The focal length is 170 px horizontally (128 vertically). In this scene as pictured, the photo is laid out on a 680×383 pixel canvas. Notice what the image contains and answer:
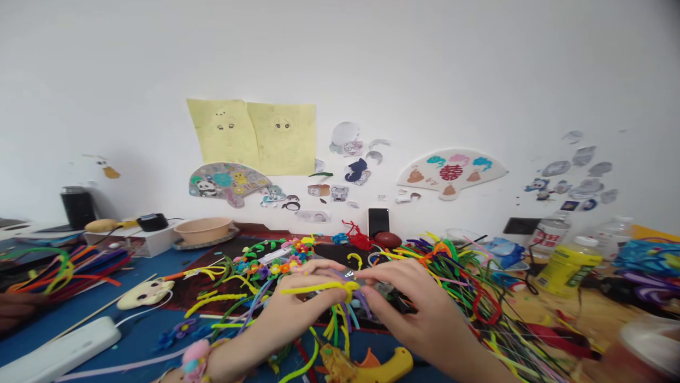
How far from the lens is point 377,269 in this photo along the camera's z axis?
0.180 meters

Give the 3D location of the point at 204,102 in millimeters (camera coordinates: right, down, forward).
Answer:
(-430, -374, 518)

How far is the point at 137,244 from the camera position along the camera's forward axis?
1.740 feet

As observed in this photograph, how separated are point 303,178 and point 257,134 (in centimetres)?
24.1

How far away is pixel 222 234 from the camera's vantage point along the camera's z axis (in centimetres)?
58.5

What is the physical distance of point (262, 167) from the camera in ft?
1.962

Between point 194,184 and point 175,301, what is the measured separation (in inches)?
19.80

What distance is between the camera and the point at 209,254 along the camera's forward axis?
19.20 inches

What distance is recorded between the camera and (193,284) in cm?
37.8

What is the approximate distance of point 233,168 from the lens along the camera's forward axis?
0.597 meters

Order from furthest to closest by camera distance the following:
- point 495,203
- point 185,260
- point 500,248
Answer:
1. point 495,203
2. point 500,248
3. point 185,260

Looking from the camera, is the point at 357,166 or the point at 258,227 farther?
the point at 258,227

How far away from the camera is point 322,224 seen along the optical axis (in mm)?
683

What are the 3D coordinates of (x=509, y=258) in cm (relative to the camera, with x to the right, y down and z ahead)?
(51.6, 27.4, 57.4)

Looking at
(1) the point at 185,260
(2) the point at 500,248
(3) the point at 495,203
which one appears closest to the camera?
(1) the point at 185,260

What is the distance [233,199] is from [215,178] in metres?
0.124

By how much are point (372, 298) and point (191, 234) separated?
2.172 ft

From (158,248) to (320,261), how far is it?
63.2cm

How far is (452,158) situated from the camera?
0.596m

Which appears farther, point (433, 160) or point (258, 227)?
point (258, 227)

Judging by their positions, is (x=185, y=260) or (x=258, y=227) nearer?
(x=185, y=260)

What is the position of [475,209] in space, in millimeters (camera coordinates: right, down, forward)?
(483, 85, 668)

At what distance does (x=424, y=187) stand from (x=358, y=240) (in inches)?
13.00
